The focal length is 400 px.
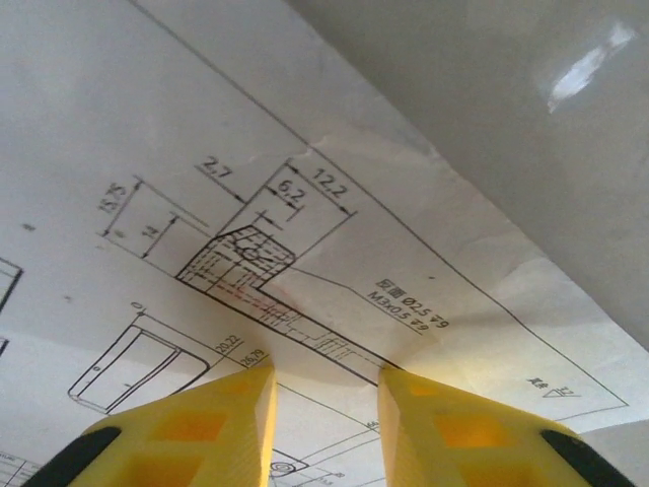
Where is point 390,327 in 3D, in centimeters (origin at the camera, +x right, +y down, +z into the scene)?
(1.4, 1.7, 8.1)

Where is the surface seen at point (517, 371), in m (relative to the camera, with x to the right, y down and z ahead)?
(0.044, 0.029, 0.089)

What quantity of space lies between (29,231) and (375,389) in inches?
3.11

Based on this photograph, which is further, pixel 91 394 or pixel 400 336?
pixel 91 394

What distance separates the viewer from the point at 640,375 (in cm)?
8.7

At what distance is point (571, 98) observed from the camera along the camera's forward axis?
50 mm

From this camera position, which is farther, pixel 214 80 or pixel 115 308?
pixel 115 308

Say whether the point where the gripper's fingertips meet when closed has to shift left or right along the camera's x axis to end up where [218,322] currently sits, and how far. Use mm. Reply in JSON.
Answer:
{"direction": "left", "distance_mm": 23}

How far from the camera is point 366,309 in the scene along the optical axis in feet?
0.256

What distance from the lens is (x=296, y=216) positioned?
0.212 ft

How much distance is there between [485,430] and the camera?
0.070m

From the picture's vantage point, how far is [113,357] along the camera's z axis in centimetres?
9.3

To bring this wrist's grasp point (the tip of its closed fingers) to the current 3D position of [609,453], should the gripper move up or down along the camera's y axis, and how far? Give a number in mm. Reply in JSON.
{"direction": "down", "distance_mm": 26}

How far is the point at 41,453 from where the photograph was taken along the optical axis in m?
0.131

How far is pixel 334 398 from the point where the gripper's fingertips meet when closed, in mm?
8

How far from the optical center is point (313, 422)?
0.109 m

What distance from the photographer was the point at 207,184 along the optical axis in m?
0.061

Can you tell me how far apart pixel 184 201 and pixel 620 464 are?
14.1cm

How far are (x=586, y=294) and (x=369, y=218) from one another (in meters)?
0.044

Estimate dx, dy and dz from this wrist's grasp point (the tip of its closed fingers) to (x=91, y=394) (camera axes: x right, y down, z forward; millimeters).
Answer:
(-63, 6, 11)

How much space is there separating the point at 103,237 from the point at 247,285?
0.087 feet

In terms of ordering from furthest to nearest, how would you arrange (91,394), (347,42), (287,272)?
1. (91,394)
2. (287,272)
3. (347,42)

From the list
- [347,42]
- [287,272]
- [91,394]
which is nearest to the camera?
[347,42]

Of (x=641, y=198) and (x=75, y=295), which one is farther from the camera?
(x=75, y=295)

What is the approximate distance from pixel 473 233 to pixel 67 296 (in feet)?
0.257

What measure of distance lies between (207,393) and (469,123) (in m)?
0.065

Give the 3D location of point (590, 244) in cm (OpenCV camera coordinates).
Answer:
(4.4, 0.0, 6.5)
